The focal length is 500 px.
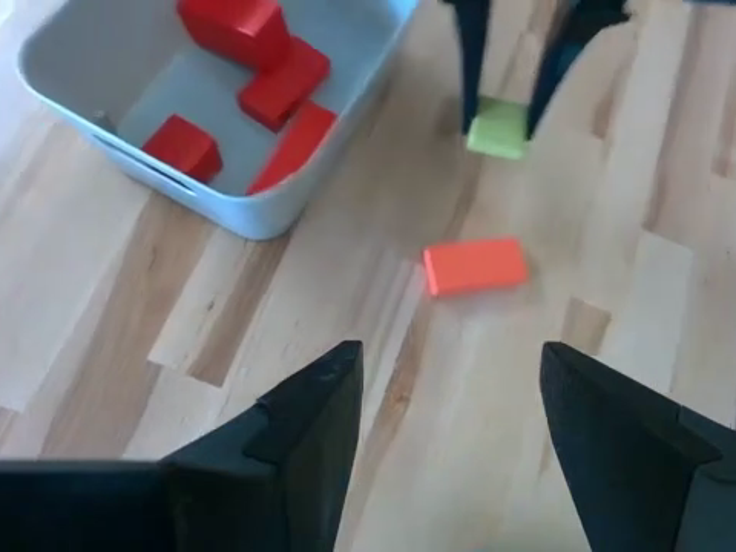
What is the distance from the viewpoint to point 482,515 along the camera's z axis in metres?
0.284

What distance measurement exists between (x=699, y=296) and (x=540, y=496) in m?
0.181

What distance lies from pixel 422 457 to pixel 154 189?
0.754ft

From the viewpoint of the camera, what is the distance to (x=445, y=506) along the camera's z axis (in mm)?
284

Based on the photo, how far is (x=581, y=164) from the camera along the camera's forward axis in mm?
347

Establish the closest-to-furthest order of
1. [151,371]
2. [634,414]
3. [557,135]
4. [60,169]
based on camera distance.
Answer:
[634,414] < [151,371] < [60,169] < [557,135]

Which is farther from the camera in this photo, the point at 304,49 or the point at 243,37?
the point at 304,49

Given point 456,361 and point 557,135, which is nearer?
point 456,361

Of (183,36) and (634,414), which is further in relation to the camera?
(183,36)

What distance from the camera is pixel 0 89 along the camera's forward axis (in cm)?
32.8

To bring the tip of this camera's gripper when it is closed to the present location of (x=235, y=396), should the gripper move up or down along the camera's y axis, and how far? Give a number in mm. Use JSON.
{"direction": "down", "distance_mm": 49}

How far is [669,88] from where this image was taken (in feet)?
1.220

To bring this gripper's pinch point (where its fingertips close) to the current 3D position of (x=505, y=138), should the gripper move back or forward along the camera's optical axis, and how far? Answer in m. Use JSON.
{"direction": "forward", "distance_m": 0.161}

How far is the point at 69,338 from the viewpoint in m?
0.293

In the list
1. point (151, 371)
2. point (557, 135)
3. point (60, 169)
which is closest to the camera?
point (151, 371)

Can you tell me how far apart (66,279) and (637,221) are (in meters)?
0.369

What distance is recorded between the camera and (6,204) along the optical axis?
0.310 metres

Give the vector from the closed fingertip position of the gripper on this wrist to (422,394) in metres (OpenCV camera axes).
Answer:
(0.013, 0.052, 0.191)

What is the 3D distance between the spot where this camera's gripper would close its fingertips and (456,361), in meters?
0.203

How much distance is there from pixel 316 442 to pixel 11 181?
32.7cm

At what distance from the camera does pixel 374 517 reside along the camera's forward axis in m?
0.280

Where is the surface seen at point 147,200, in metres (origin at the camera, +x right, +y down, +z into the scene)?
(-0.133, -0.046, 0.316)

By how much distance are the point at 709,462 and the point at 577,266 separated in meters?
0.291

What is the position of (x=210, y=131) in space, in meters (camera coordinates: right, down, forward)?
(-0.100, -0.093, 0.330)

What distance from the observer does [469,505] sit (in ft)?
0.934

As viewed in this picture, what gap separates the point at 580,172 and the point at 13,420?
1.243ft

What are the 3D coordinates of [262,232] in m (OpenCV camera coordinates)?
(-0.060, -0.025, 0.297)
